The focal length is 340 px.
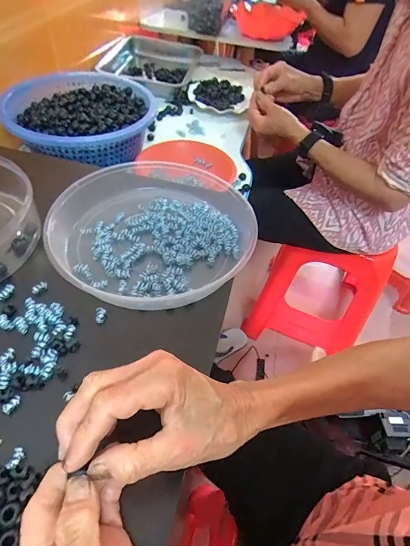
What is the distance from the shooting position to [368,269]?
34.97 inches

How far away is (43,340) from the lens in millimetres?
320

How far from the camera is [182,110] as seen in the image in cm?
88.7

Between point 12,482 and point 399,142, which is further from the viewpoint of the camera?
point 399,142

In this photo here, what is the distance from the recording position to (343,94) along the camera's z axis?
809 millimetres

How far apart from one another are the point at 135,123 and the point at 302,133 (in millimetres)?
339

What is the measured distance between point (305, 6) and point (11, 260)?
128.0 cm

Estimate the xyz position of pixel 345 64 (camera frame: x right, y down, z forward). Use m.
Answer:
(0.549, -0.817, 1.346)

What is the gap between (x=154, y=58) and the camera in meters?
1.123

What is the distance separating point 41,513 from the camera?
20.1cm

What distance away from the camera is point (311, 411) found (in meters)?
0.286

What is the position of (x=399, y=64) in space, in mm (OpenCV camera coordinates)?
(312, -334, 550)

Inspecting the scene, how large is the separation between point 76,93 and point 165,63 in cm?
55.7

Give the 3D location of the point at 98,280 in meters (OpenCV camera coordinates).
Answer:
(-0.115, 0.008, 0.370)

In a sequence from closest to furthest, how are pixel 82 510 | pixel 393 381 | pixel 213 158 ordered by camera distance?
pixel 82 510, pixel 393 381, pixel 213 158

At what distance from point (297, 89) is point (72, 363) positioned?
2.535 feet

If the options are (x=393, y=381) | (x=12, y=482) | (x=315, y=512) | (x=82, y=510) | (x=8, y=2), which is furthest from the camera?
(x=8, y=2)

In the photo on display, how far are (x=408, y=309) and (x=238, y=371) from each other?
28.86 inches

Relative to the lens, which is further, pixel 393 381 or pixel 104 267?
pixel 104 267

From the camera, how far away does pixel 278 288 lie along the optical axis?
1047 millimetres

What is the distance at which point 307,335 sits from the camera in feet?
3.680

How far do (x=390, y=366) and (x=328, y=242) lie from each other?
1.710ft

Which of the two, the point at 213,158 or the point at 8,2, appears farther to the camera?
the point at 8,2
